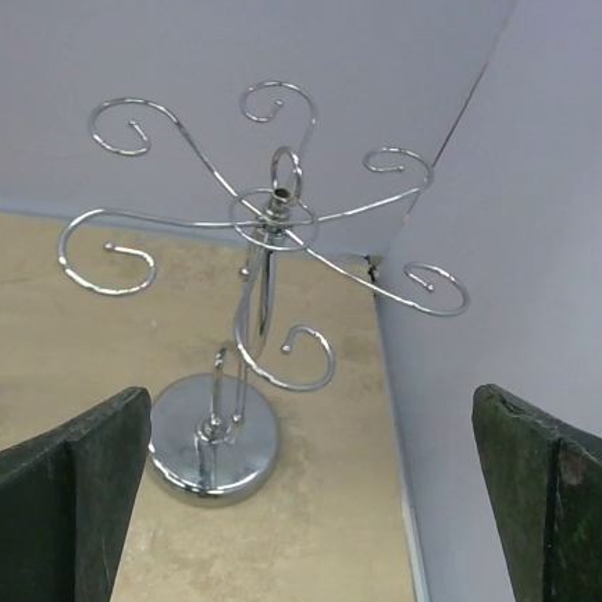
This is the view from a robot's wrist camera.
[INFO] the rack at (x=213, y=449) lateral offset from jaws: Left by 9.9 centimeters
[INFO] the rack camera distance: 56.0 centimeters
